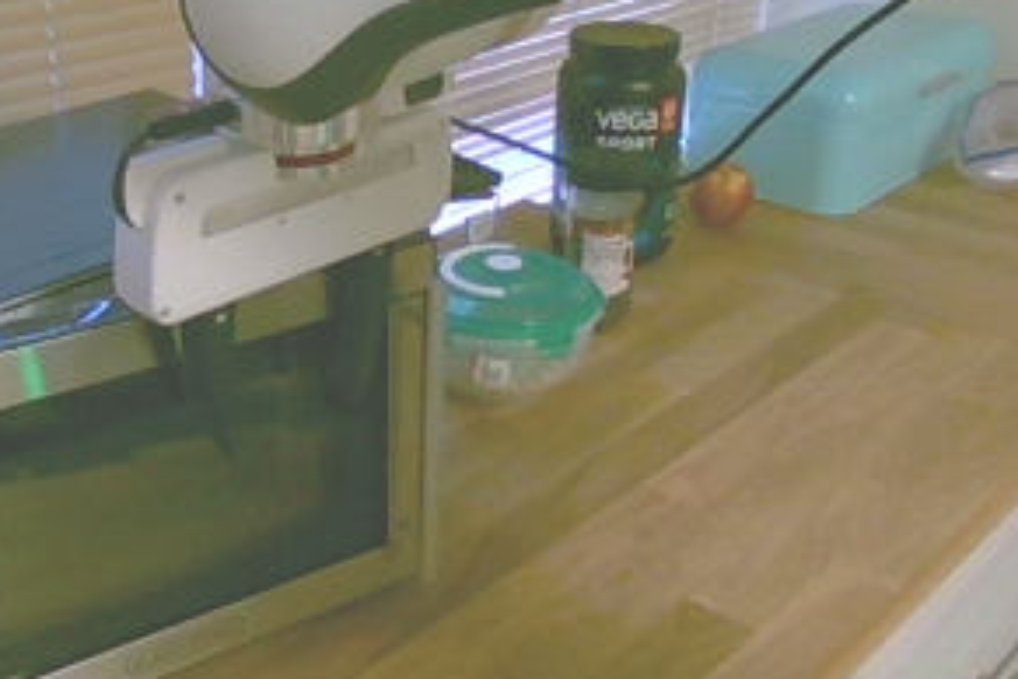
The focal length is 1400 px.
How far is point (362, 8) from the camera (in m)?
0.487
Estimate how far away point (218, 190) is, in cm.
65.2
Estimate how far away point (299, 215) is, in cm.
69.4
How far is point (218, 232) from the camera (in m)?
0.662
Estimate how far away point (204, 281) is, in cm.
66.7
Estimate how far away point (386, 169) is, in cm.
72.9
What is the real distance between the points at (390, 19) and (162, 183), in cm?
18.3
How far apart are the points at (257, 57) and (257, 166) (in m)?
0.152
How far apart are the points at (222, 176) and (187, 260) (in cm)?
4.3
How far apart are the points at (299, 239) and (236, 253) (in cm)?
4.0
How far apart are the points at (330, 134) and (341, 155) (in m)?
0.027
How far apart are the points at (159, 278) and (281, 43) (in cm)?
17.5
